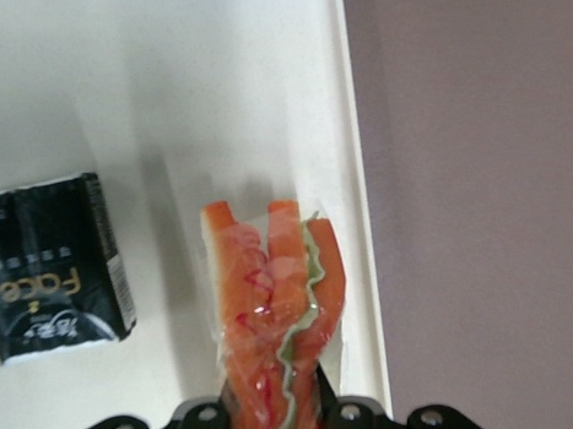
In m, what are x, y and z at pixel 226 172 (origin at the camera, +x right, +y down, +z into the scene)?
(-0.028, -0.020, 0.228)

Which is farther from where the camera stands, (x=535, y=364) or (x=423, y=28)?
(x=535, y=364)

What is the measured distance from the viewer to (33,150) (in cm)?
21.9

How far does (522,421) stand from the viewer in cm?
26.5

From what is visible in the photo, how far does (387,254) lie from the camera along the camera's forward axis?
24.3cm

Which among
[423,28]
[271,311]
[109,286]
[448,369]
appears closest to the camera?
[271,311]

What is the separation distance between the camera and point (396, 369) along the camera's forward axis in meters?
0.25

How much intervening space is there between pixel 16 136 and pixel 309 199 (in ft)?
0.45

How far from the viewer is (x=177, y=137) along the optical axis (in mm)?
224

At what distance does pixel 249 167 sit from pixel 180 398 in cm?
12.2

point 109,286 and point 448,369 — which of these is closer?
point 109,286

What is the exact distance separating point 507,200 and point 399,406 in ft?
0.41

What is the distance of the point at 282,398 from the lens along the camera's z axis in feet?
0.39

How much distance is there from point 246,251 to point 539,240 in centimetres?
18.5

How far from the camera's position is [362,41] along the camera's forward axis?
0.23 meters

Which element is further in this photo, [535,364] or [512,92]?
[535,364]

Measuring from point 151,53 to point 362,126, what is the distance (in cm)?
10.4

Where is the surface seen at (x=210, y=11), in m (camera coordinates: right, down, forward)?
(-0.035, -0.093, 0.217)

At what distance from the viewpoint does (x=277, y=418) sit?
114mm

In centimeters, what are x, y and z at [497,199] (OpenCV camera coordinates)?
(11.2, -0.8, 24.3)

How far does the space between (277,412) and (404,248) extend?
14.6 cm

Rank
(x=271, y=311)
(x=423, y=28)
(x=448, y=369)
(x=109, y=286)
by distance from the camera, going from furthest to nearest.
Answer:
(x=448, y=369) > (x=423, y=28) > (x=109, y=286) > (x=271, y=311)

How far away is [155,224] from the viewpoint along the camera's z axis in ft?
0.75
